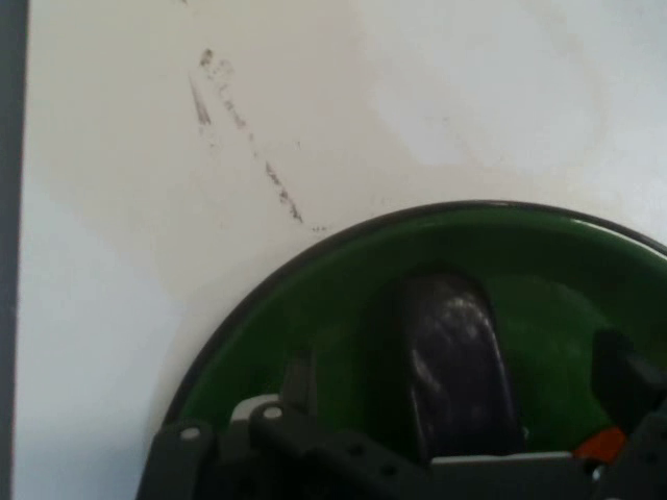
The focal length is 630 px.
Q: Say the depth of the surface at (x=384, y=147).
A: 24.5 cm
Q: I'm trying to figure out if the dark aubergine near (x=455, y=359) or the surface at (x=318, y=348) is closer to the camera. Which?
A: The dark aubergine near (x=455, y=359)
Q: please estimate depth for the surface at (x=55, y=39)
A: 25.9 cm
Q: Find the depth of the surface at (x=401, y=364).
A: 20.1 cm
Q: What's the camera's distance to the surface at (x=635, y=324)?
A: 21.8 cm
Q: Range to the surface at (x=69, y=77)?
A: 25.6 cm
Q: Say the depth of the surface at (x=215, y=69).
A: 25.3 cm
